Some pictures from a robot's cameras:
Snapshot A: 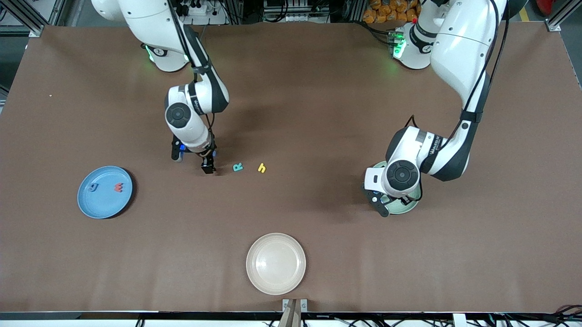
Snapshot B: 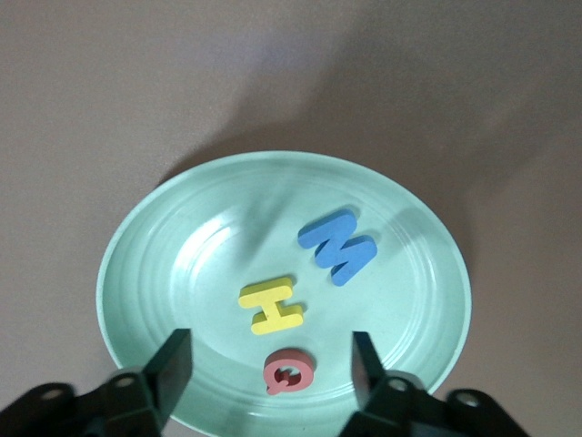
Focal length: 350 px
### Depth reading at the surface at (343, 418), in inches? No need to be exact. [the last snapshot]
9in

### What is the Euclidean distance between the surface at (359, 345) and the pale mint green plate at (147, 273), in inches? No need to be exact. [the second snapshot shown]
5in

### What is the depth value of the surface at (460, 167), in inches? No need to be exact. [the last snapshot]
7in

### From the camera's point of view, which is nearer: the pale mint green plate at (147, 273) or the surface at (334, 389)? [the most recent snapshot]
the pale mint green plate at (147, 273)

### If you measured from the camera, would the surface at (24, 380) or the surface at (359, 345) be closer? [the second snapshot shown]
the surface at (359, 345)

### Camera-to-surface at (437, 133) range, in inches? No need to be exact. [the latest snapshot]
7in

